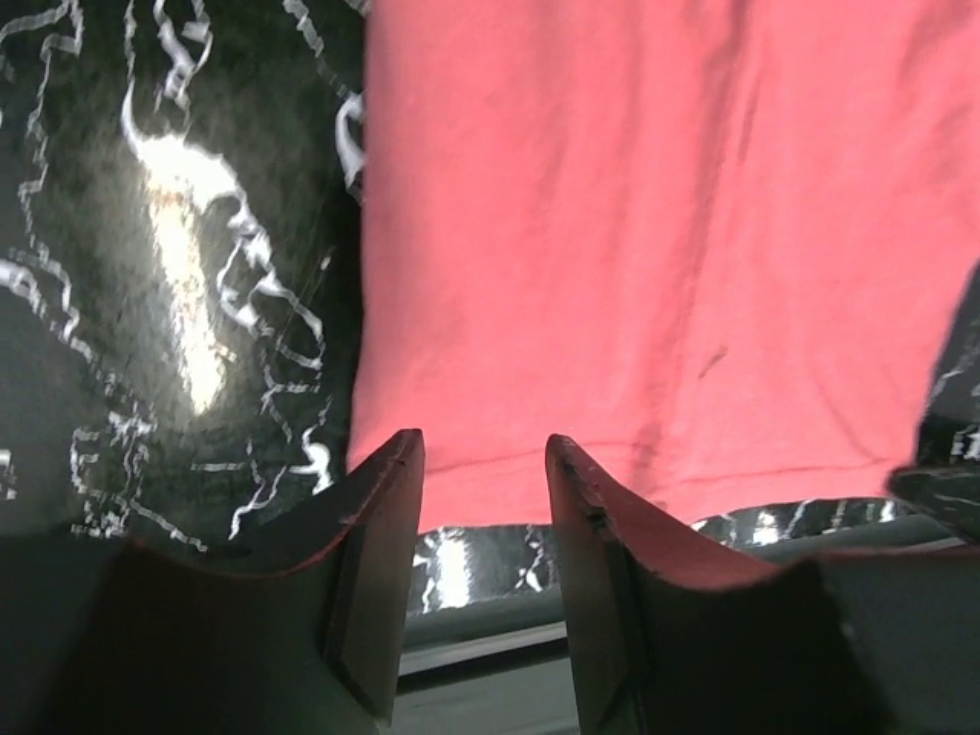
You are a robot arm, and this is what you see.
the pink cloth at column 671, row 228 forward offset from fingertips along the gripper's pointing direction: 9 cm.
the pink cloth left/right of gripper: Right.
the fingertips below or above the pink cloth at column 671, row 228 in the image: Below.
